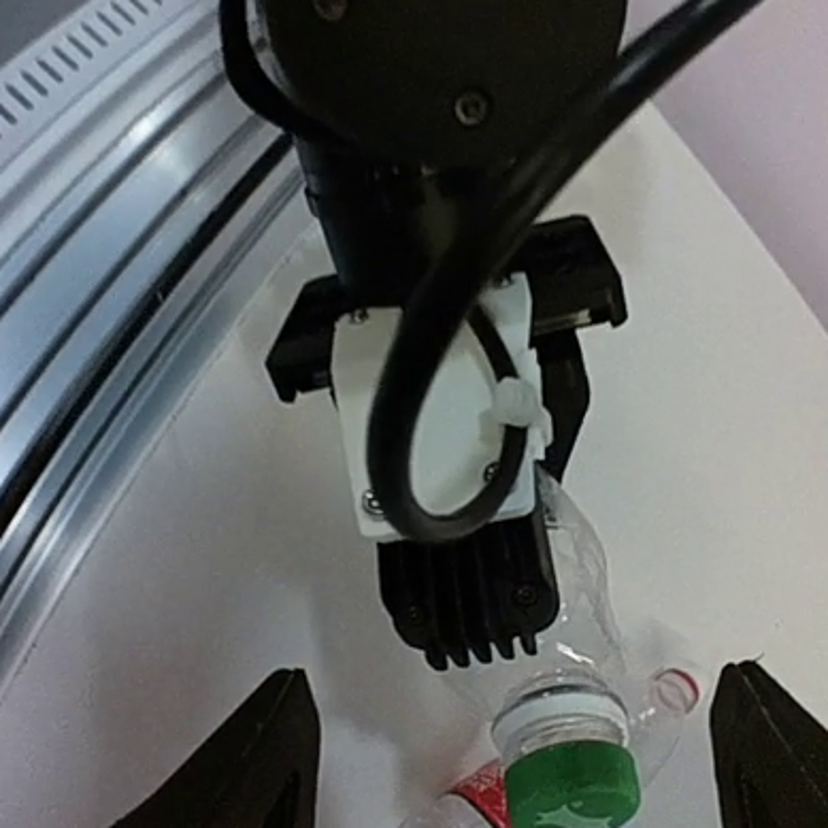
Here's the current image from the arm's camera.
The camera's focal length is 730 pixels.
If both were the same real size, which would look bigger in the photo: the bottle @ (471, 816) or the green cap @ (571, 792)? The green cap.
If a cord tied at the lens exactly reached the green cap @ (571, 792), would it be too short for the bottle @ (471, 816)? Yes.
